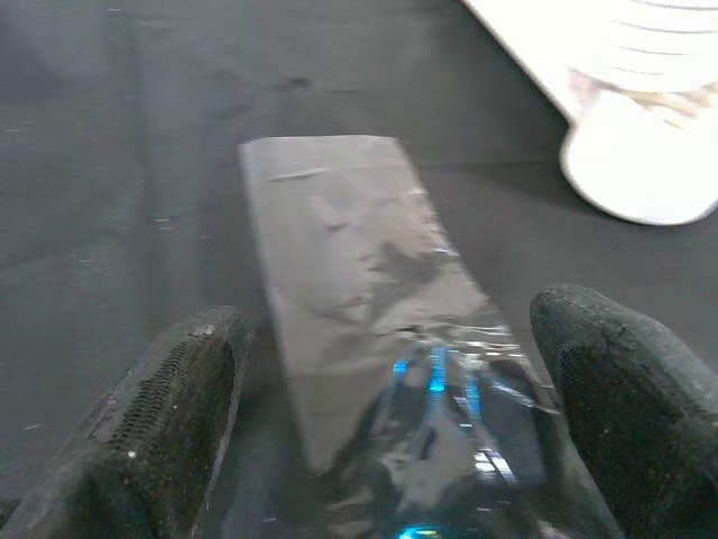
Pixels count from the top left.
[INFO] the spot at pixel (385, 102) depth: 21.0cm
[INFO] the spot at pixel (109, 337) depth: 14.0cm
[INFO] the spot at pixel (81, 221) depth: 16.7cm
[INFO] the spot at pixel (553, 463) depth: 9.2cm
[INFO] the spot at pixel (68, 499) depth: 5.4cm
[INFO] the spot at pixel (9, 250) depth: 15.9cm
